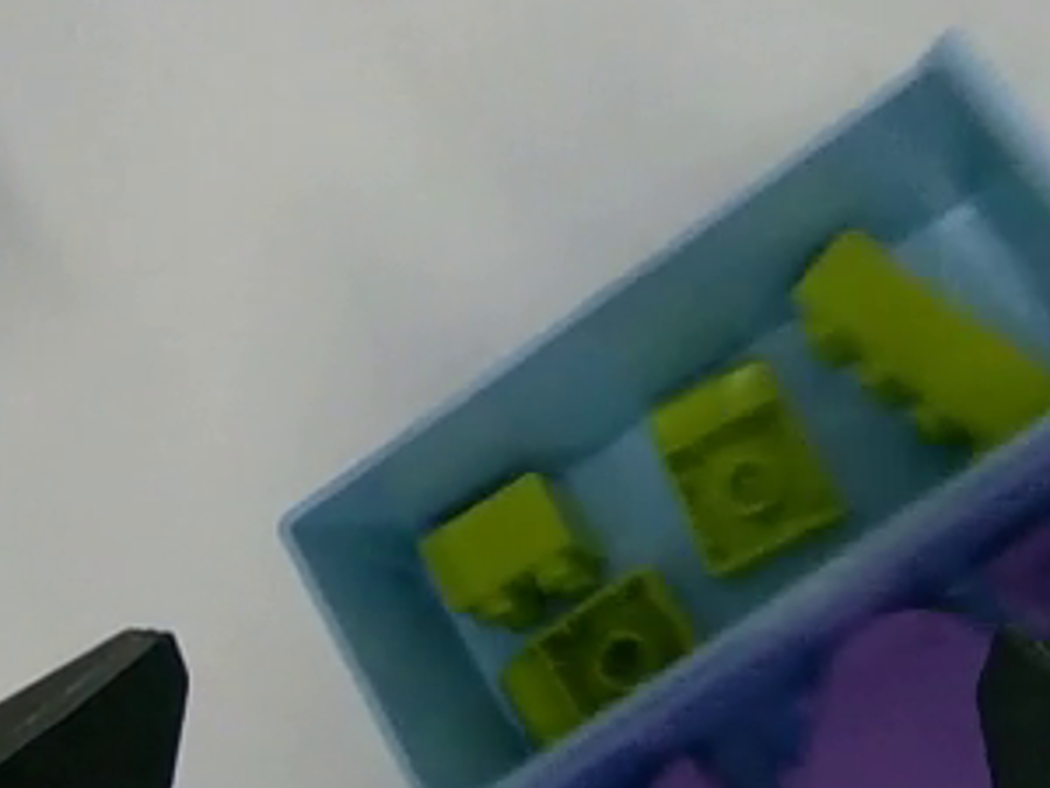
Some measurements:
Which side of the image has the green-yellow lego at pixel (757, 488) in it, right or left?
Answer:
right
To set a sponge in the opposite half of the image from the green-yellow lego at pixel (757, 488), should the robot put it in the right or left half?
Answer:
left
